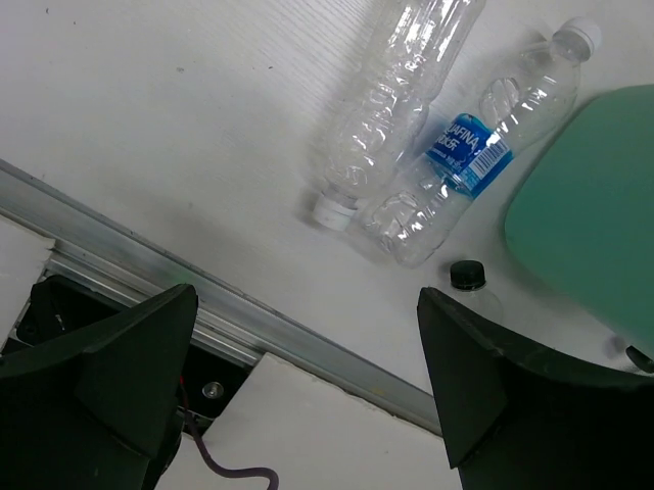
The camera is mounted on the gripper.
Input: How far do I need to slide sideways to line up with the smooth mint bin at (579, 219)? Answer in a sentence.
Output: Measured sideways from the fingers, the position of the smooth mint bin at (579, 219) is 19.7 cm right.
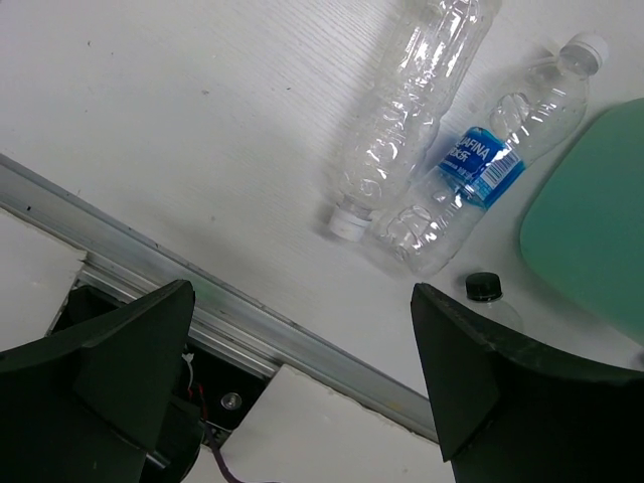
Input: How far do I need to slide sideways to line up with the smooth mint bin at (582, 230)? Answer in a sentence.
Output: Measured sideways from the fingers, the position of the smooth mint bin at (582, 230) is 21.0 cm right.
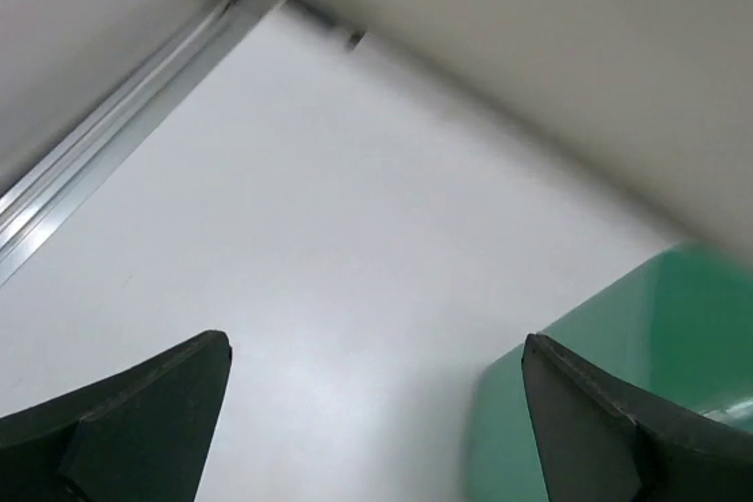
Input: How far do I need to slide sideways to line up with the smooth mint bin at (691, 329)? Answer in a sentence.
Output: Measured sideways from the fingers, the position of the smooth mint bin at (691, 329) is 26.0 cm right.
